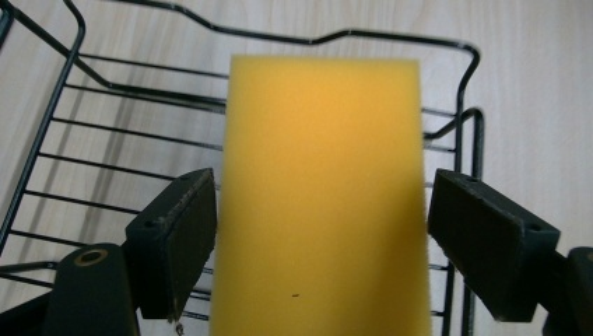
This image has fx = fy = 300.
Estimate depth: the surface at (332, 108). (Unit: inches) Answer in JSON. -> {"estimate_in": 4.1}
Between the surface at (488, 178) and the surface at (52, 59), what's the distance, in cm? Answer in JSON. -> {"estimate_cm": 26.3}
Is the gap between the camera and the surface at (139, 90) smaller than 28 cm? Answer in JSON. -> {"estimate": true}
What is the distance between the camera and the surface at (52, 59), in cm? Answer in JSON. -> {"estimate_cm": 18.0}
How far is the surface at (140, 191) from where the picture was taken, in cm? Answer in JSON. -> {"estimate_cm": 16.5}
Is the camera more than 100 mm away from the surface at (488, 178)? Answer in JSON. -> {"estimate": true}
